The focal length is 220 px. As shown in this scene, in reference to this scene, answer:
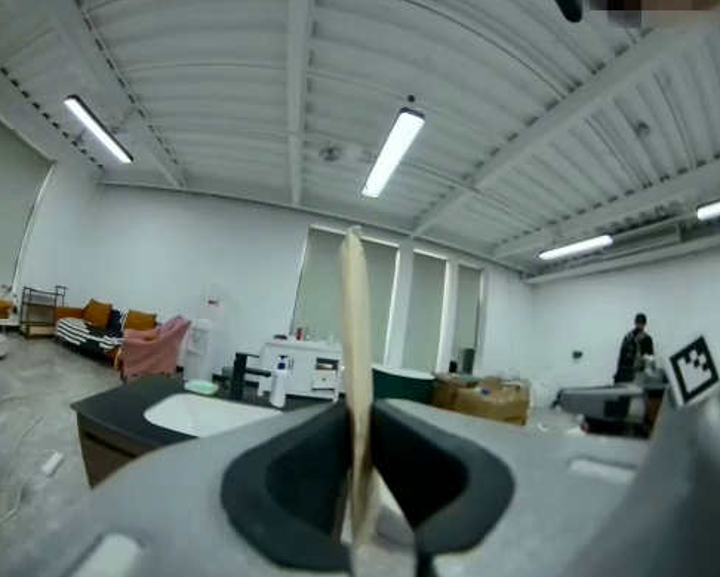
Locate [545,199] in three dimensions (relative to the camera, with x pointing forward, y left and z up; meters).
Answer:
(2.428, -2.511, 1.205)

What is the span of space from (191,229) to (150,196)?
1.153 meters

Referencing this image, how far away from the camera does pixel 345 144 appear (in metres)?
1.892

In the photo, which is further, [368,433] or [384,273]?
[384,273]

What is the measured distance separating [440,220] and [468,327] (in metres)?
2.173

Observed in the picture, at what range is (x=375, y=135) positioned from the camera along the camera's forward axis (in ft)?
6.733

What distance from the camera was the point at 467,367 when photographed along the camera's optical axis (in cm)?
409.0

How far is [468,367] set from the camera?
4.097 m

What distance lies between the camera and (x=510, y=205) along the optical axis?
2635 mm

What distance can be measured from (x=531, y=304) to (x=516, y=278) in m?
0.790

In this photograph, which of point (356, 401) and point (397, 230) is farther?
point (397, 230)

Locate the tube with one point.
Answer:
[351, 362]

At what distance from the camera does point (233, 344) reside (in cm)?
294.4

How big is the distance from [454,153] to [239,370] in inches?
105.29

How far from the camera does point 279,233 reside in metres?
3.415

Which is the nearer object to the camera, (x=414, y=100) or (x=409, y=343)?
(x=414, y=100)

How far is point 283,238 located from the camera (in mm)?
3424

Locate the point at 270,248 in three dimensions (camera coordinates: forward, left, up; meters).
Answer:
(3.339, 1.406, 0.637)
